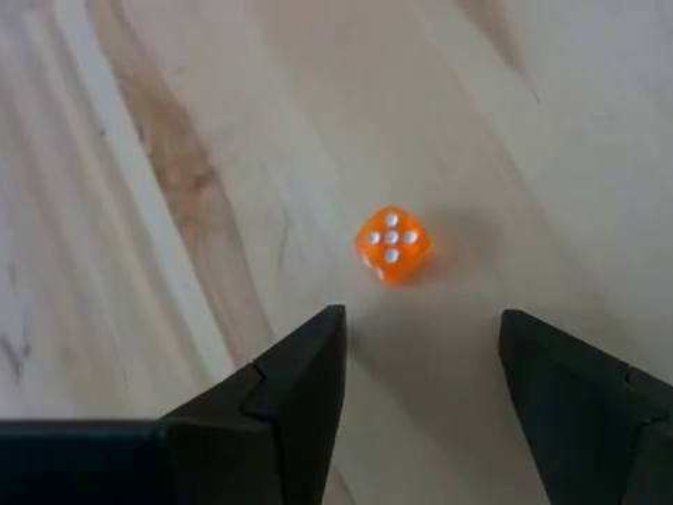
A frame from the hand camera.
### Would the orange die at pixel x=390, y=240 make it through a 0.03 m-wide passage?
Yes.

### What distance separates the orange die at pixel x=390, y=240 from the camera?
It's roughly 0.111 m from the lens.

